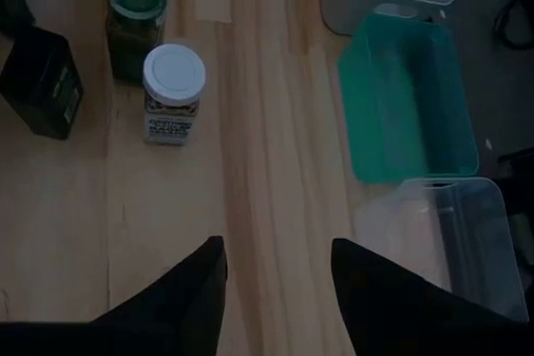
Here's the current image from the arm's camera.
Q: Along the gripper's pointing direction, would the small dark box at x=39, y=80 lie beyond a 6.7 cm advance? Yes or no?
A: Yes.
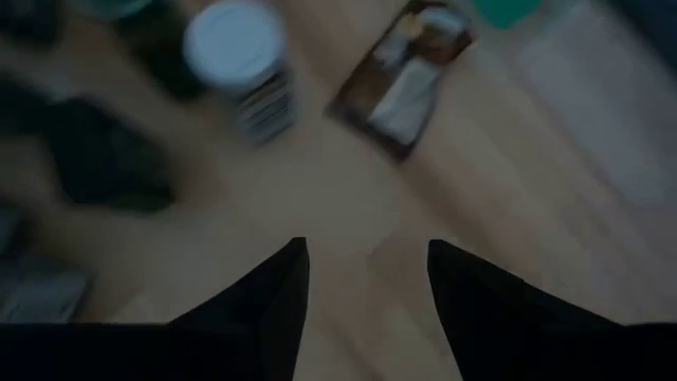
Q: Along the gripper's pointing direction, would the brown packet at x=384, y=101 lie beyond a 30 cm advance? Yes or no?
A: No.
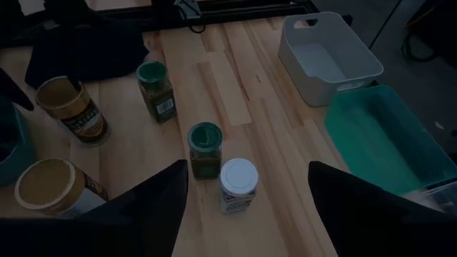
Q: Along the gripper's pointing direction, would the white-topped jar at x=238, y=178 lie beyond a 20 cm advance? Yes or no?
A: No.
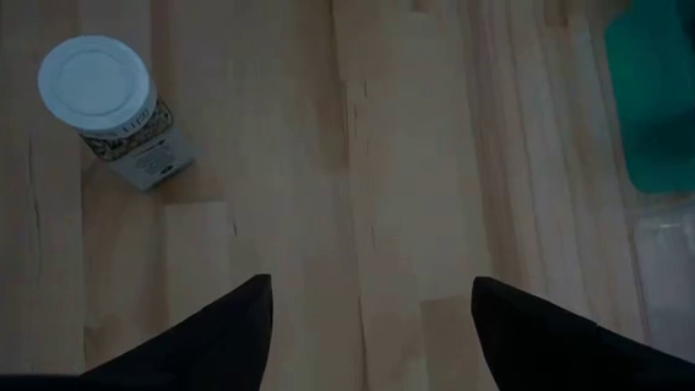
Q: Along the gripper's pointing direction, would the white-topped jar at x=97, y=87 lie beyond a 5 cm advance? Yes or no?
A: Yes.
